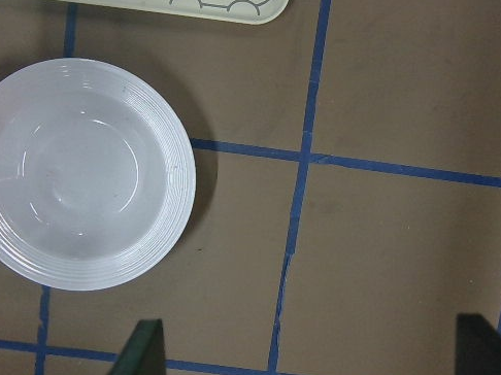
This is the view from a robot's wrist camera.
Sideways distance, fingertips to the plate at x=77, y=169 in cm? left 20.5cm
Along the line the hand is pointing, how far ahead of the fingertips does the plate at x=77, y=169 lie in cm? roughly 31.9cm
